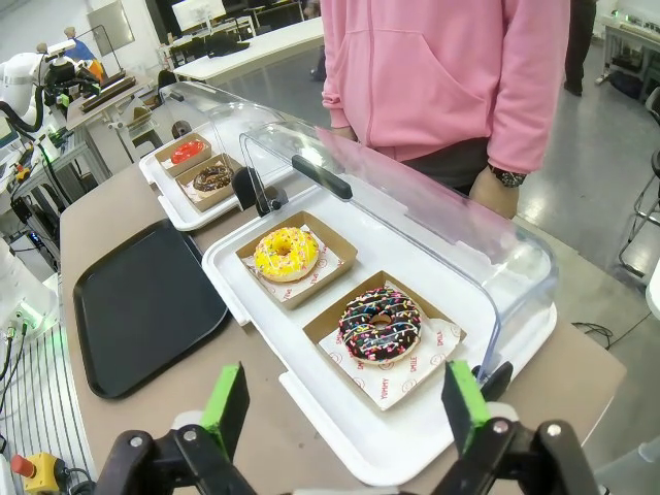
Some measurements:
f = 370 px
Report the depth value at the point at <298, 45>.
Approx. 1.678 meters
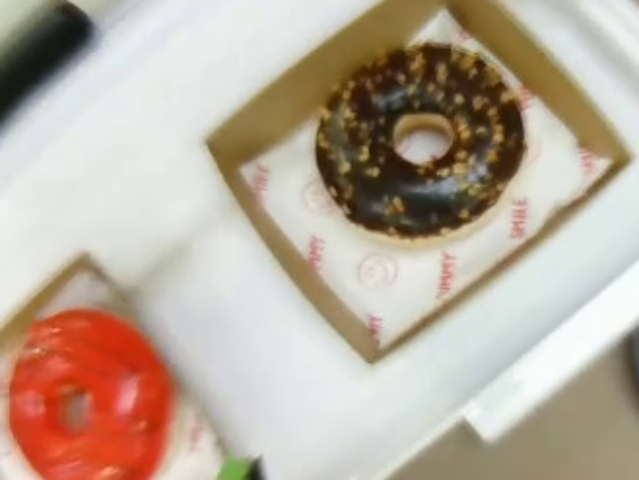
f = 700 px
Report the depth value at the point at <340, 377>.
Approx. 0.314 meters
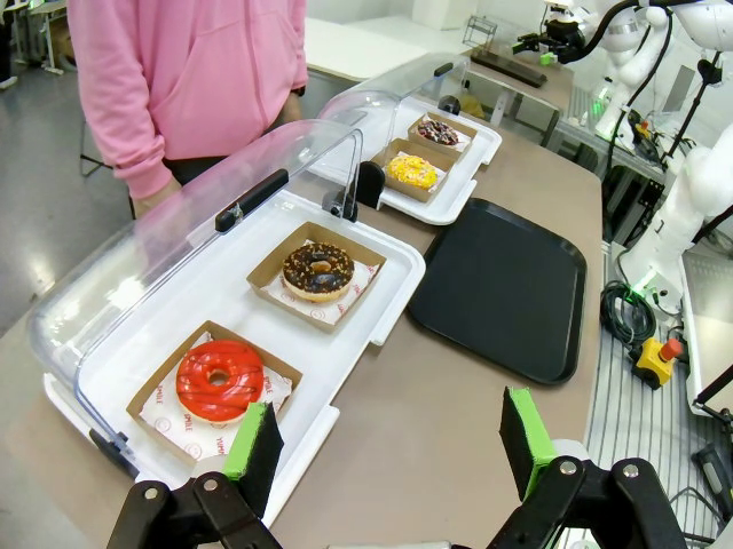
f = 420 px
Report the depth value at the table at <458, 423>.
Approx. 0.453 meters
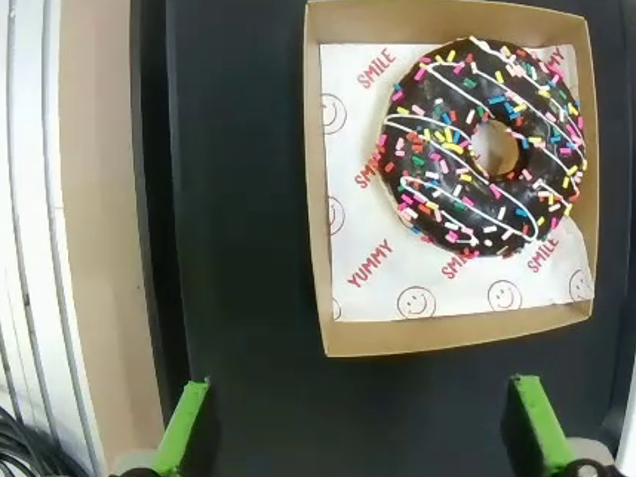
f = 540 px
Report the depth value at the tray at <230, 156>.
Approx. 0.237 meters
